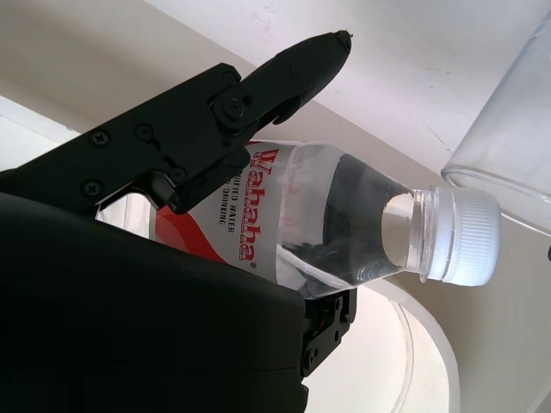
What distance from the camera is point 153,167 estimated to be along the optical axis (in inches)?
2.92

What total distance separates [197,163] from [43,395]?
0.166 feet

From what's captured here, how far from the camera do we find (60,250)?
0.051 metres

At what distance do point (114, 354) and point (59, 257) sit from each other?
18 mm

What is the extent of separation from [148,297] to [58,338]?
1.4 cm

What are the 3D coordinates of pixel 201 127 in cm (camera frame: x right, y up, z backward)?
(-1.9, 1.9, -8.1)

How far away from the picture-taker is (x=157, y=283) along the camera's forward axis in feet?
0.199

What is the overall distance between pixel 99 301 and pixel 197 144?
0.040 metres

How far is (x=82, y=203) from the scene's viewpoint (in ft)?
0.218

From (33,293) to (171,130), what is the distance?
43mm

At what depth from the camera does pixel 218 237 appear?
101 millimetres

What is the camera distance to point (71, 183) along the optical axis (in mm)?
66

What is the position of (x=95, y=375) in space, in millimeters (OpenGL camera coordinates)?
(-29, -26, -52)

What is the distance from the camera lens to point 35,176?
0.063 meters

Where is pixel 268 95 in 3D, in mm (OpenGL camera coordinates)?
(-4, 29, -88)

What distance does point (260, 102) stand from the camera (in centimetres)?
8.7

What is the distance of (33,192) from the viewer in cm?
6.3

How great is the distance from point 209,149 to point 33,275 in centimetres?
4.4
